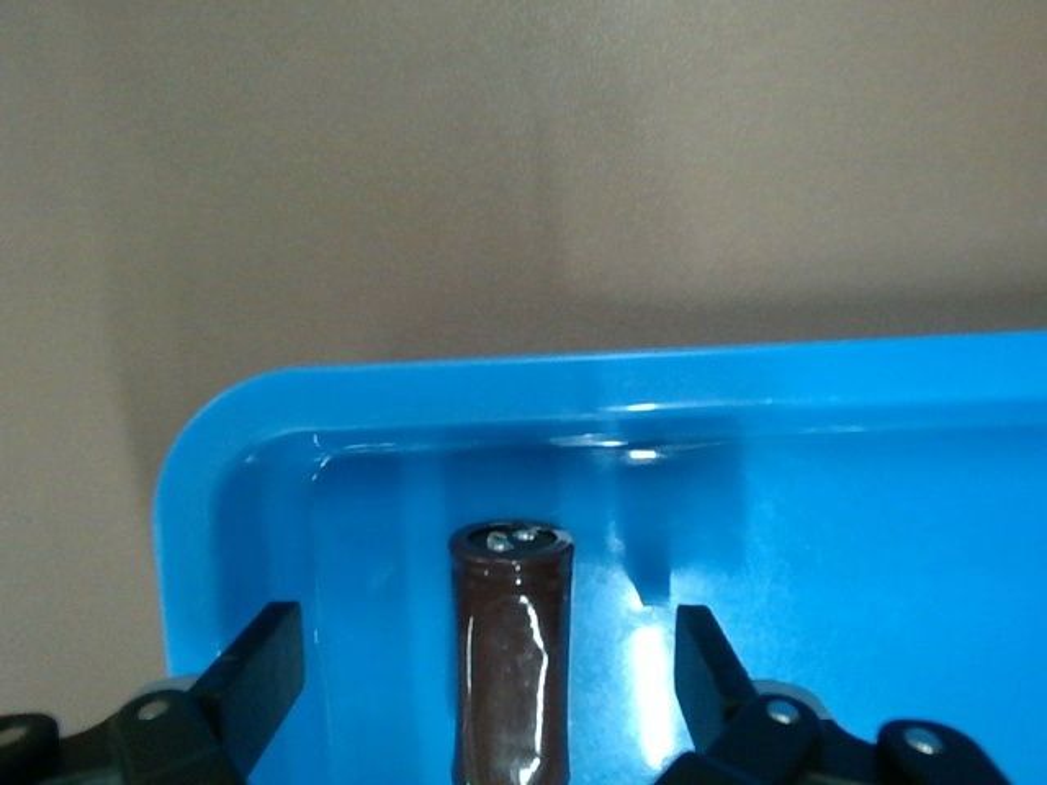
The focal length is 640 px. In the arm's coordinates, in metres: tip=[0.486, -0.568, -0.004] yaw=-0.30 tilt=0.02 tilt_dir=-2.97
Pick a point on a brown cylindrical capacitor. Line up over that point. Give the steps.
Brown cylindrical capacitor: at (511, 579)
Where the gripper would land: (489, 639)
Gap right in the image ≈ 0.007 m
Gap up in the image ≈ 0.024 m
Image right, in the arm's axes = (cos(yaw), sin(yaw)) = (cos(-0.30), sin(-0.30)) = (0.955, -0.296)
Image up, in the arm's axes = (-sin(yaw), cos(yaw)) = (0.296, 0.955)
Move = gap right × image right + gap up × image up = 0.007 × (0.955, -0.296) + 0.024 × (0.296, 0.955) = (0.014, 0.021) m
Target = tip + move = (0.486, -0.568) + (0.014, 0.021) = (0.500, -0.547) m
Length of the move = √(0.014² + 0.021²) = 0.025 m
Lined up to begin with (within 0.02 m)? 0.025 ≥ 0.02, so no
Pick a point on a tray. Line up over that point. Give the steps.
Tray: at (838, 494)
Where the gripper would land: (489, 639)
Gap right in the image ≈ 0.091 m
Gap up in the image ≈ 0.035 m
Image right, in the arm's axes = (cos(yaw), sin(yaw)) = (cos(-0.30), sin(-0.30)) = (0.955, -0.296)
Image up, in the arm's axes = (-sin(yaw), cos(yaw)) = (0.296, 0.955)
Move = gap right × image right + gap up × image up = 0.091 × (0.955, -0.296) + 0.035 × (0.296, 0.955) = (0.097, 0.006) m
Target = tip + move = (0.486, -0.568) + (0.097, 0.006) = (0.583, -0.562) m
Length of the move = √(0.097² + 0.006²) = 0.097 m
Lined up to begin with (within 0.02 m)? 0.097 ≥ 0.02, so no
